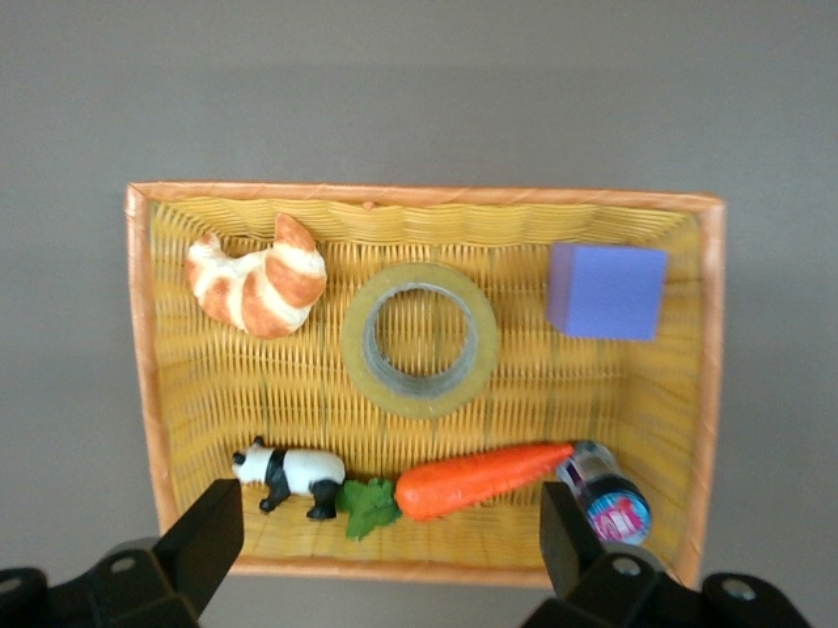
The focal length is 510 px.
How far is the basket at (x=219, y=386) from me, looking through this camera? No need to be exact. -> Around 41 cm.
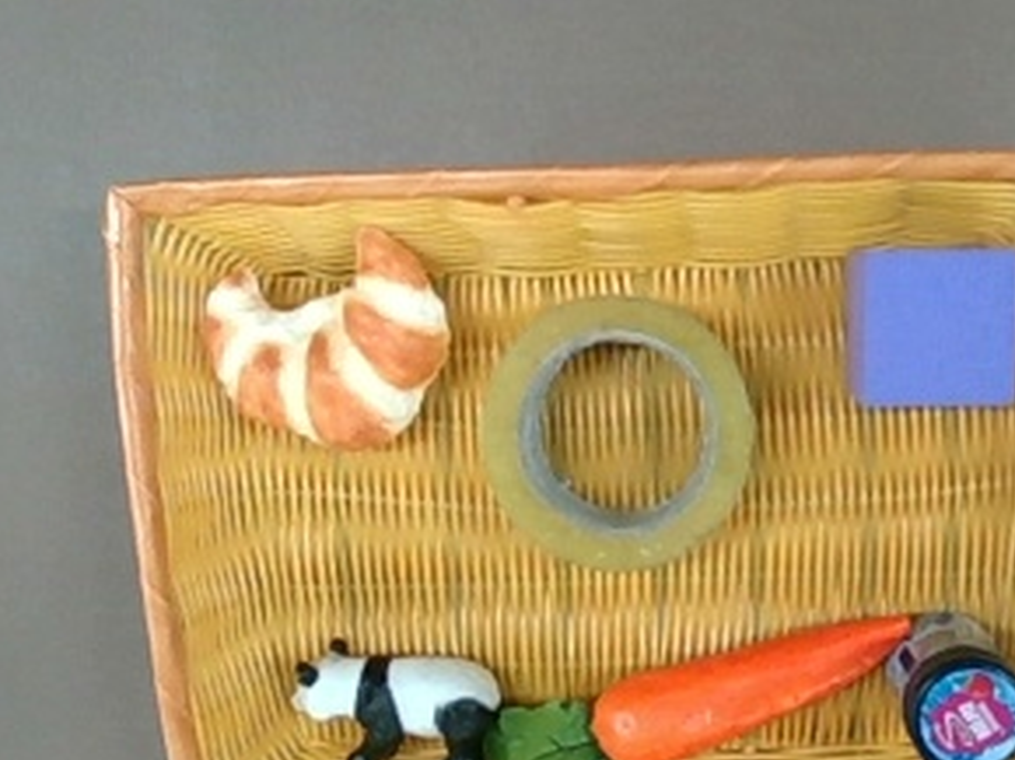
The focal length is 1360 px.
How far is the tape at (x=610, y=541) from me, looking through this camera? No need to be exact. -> Around 55 cm.
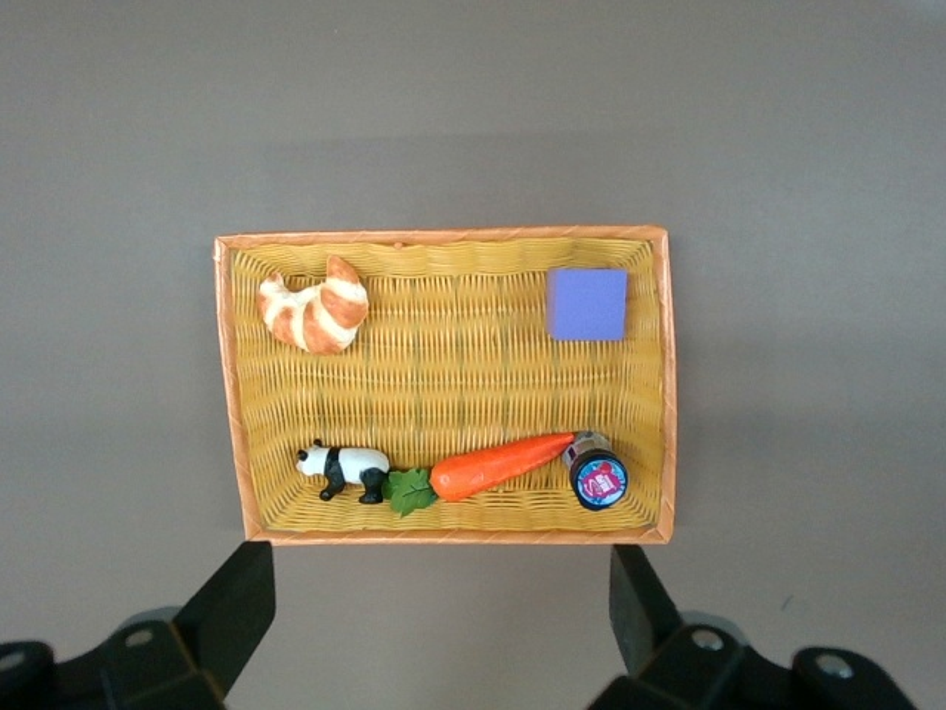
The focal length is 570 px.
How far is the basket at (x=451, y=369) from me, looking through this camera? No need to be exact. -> Around 56 cm.
